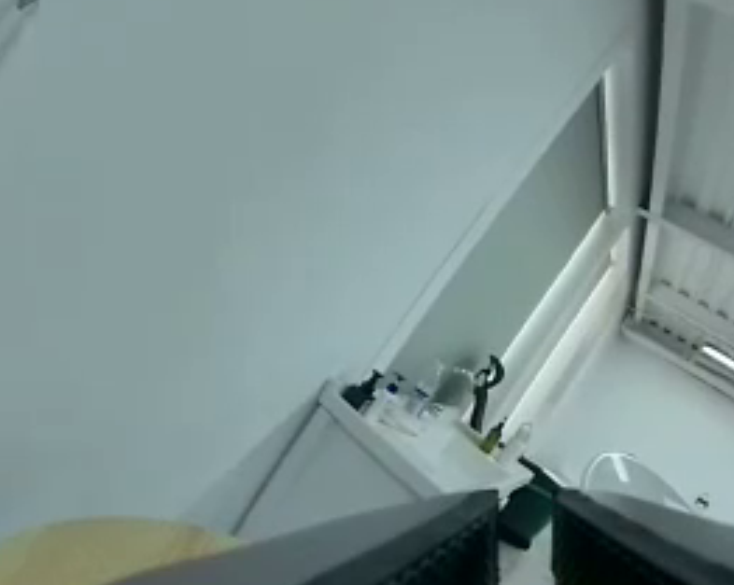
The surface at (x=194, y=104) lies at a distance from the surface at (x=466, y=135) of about 0.63m.
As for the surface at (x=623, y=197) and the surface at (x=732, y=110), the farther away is the surface at (x=623, y=197).
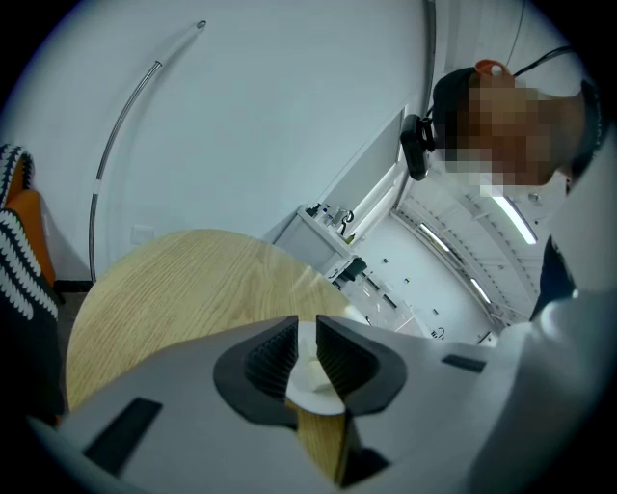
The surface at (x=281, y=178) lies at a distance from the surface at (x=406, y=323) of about 3.45m.
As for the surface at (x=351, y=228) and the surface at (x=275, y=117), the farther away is the surface at (x=351, y=228).
